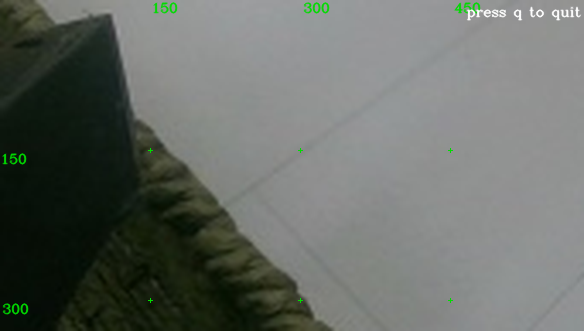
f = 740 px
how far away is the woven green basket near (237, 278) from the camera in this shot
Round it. The camera sees the woven green basket near (237, 278) at a depth of 10 cm.
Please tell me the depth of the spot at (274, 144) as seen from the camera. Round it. The spot at (274, 144) has a depth from the camera of 25 cm.
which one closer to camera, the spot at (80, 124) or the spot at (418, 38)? Looking at the spot at (80, 124) and the spot at (418, 38), what sits nearer the lens is the spot at (80, 124).
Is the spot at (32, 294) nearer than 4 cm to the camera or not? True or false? false
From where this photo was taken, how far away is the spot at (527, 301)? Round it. In camera coordinates, the spot at (527, 301) has a depth of 22 cm.
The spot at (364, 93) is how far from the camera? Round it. The range from the camera to the spot at (364, 93) is 26 cm.
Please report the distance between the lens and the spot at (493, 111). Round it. In camera coordinates, the spot at (493, 111) has a depth of 25 cm.
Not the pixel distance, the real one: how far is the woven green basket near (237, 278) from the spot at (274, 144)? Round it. Straight-line distance, the woven green basket near (237, 278) to the spot at (274, 144): 16 cm.
